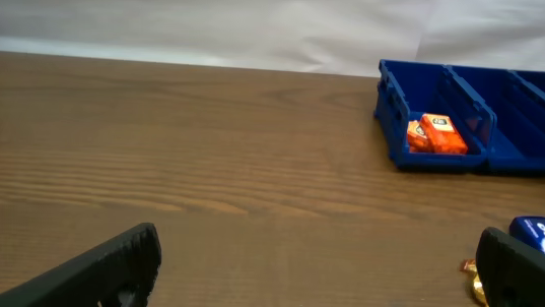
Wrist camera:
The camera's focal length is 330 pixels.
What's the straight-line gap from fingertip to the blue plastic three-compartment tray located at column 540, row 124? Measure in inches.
It's 16.9 inches.
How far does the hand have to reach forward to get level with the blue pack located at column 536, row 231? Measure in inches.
It's 6.3 inches.
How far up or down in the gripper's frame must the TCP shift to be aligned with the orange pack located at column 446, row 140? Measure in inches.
The TCP, moving up or down in the gripper frame to center on the orange pack located at column 446, row 140, needs to go 4.4 inches down.
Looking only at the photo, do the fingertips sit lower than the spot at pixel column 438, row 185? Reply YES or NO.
YES.
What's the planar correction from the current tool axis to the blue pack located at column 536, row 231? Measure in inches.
In gripper coordinates, pointing the fingers straight at the blue pack located at column 536, row 231 calls for a shift of 7.5 inches to the right and 5.5 inches down.
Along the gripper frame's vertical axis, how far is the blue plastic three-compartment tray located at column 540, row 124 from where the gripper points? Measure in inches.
For the arm to point straight at the blue plastic three-compartment tray located at column 540, row 124, its up/down shift in the gripper frame is 4.3 inches down.
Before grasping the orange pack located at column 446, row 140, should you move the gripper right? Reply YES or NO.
YES
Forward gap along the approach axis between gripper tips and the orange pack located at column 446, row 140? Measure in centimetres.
27.0 centimetres from the fingertips.
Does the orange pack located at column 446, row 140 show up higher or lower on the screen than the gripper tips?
In the picture, the orange pack located at column 446, row 140 appears higher than the gripper tips.
